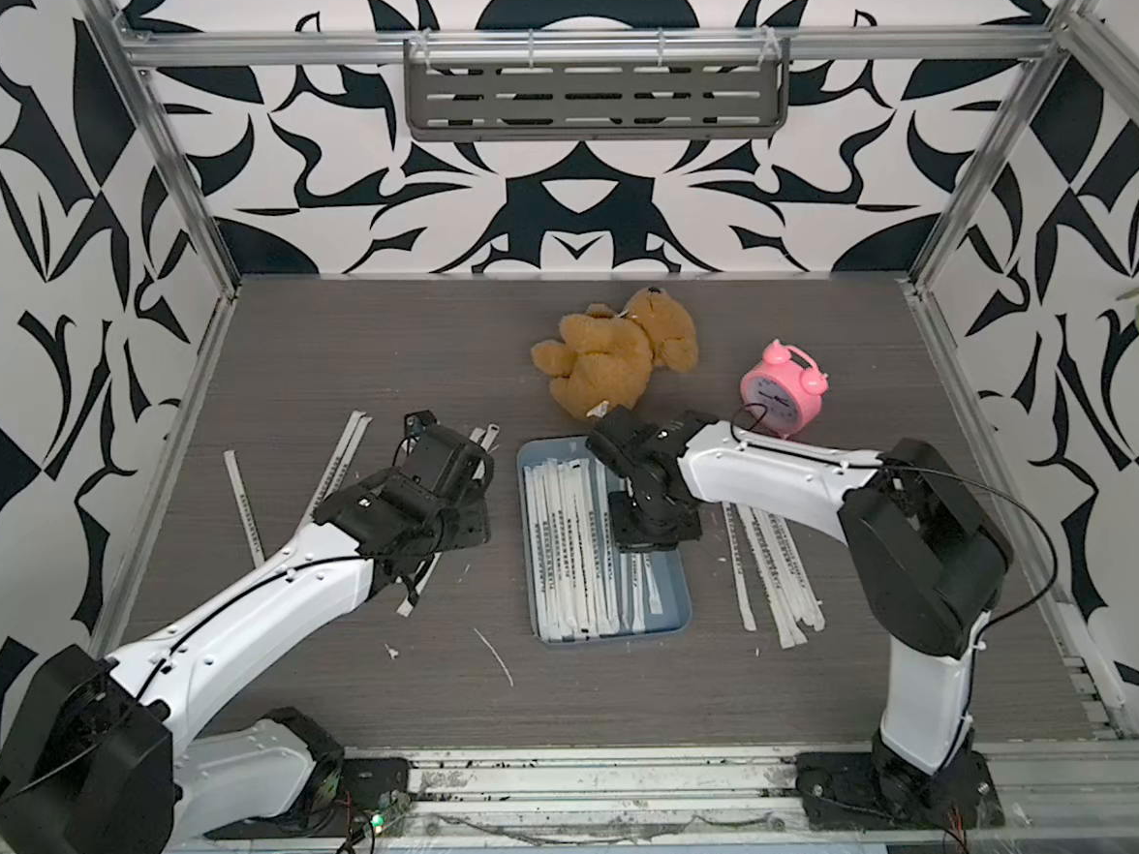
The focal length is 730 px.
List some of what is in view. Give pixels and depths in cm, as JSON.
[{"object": "brown teddy bear", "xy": [601, 363], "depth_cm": 97.3}, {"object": "lone wrapped straw", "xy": [232, 466], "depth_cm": 99.9}]
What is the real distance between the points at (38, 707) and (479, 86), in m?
0.794
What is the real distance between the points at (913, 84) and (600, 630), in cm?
84.1
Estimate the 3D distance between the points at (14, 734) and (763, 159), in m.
1.069
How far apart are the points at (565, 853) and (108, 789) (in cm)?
49.4
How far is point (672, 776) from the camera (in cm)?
77.4
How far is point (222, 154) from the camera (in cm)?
109.3
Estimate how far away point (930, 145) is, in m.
1.087
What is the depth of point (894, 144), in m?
1.086
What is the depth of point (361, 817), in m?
0.751
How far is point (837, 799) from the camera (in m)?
0.750
